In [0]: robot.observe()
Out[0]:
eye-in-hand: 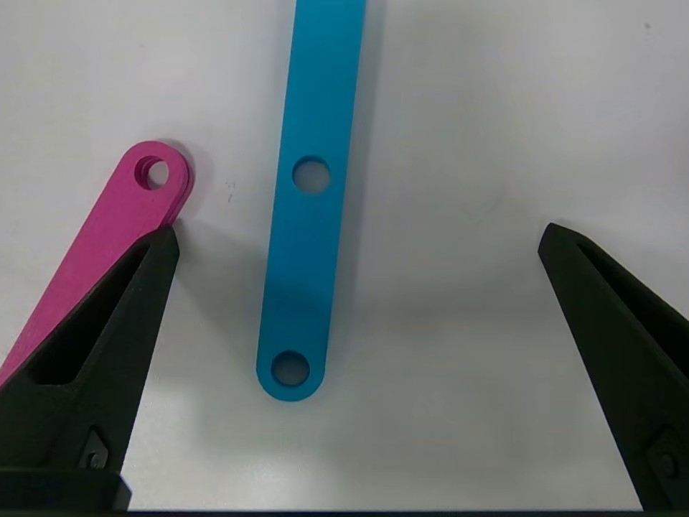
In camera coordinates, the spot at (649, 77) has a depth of 13 cm.
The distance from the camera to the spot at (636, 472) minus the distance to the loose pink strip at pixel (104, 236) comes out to -3 cm.
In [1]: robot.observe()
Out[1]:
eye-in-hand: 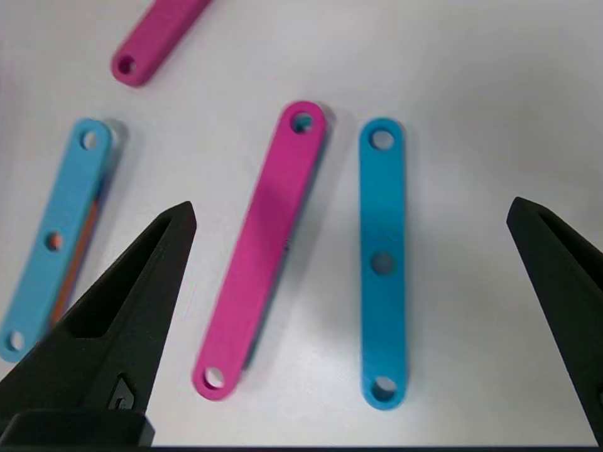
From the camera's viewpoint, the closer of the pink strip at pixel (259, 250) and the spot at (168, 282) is the spot at (168, 282).
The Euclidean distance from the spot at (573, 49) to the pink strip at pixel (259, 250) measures 15 cm.
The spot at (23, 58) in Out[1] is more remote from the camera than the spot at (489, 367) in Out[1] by 6 cm.
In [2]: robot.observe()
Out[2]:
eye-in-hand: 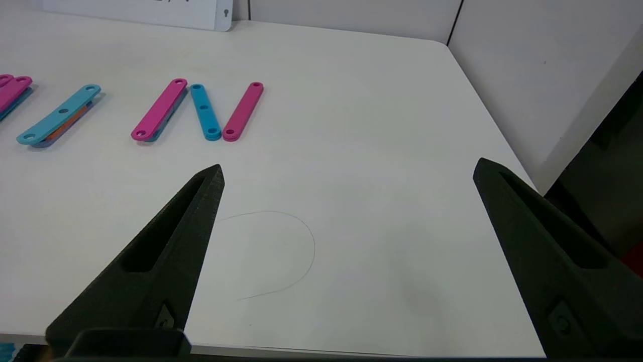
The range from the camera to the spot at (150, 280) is 7 cm.
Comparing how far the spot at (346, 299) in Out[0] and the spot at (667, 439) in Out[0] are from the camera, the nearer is the spot at (667, 439) in Out[0].
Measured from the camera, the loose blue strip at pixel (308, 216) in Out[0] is 12 cm away.
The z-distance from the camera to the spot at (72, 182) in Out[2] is 29 cm.
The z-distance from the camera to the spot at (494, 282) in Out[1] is 16 cm.
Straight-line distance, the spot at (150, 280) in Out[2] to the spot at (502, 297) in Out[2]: 25 cm.
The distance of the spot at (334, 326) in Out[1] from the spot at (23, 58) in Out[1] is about 20 cm.
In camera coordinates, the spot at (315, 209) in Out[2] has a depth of 29 cm.
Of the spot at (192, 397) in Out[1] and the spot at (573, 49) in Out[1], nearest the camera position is the spot at (573, 49) in Out[1].
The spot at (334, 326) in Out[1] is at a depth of 17 cm.
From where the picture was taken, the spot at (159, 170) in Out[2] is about 31 cm away.
